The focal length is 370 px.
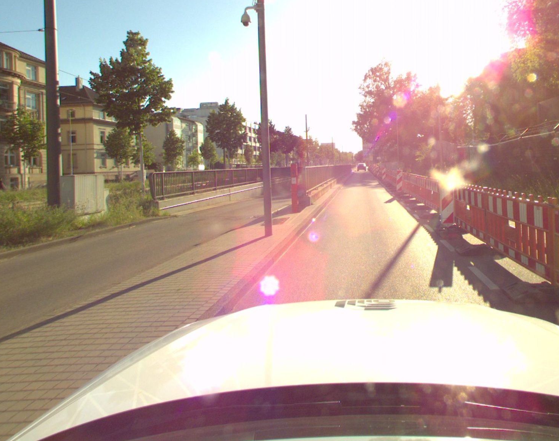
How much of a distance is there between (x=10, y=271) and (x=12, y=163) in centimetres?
5016

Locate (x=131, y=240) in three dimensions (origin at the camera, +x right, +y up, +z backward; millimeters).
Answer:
(-3128, -372, -9268)

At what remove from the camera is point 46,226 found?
969 centimetres

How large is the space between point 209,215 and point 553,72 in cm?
2719

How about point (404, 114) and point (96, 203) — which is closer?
point (96, 203)

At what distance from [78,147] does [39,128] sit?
38783 mm

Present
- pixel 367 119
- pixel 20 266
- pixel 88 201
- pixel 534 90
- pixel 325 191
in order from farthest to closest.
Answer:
pixel 367 119 → pixel 534 90 → pixel 325 191 → pixel 88 201 → pixel 20 266

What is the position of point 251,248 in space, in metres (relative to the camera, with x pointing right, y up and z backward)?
(-0.41, -0.45, -6.70)

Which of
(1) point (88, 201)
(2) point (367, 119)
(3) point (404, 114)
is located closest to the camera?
(1) point (88, 201)

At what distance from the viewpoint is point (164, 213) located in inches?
549

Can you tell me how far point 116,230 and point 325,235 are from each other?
598 cm

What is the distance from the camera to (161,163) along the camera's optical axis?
84.2m

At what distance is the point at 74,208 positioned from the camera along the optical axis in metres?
9.90

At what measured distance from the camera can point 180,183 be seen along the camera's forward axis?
1609cm

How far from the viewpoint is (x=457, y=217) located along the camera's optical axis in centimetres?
777

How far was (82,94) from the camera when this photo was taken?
66.3m

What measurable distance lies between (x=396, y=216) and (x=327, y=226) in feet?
8.28

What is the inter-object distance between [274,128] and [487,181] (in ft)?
79.8

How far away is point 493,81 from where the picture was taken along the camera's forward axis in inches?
1675

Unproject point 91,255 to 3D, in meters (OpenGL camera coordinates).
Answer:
(-3.34, -0.56, -7.93)

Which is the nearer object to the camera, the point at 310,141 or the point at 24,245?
the point at 24,245

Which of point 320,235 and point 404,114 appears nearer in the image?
point 320,235

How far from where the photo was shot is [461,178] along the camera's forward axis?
18737mm
